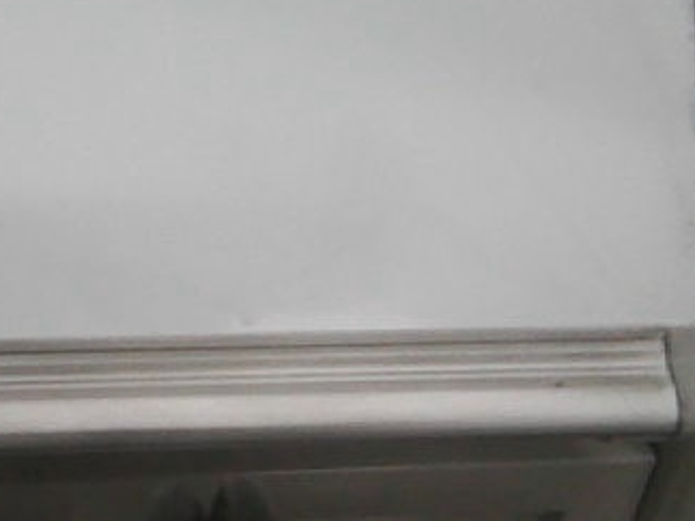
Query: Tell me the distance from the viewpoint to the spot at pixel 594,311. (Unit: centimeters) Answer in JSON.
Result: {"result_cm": 19.9}
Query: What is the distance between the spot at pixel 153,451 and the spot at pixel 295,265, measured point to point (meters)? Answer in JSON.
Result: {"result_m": 0.042}
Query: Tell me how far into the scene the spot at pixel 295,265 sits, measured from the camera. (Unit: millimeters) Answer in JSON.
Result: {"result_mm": 192}
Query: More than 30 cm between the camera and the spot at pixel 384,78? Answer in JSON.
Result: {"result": false}
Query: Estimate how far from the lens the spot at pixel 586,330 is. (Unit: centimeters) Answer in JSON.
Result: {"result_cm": 19.8}
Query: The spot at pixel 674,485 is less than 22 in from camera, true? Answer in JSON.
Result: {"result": true}
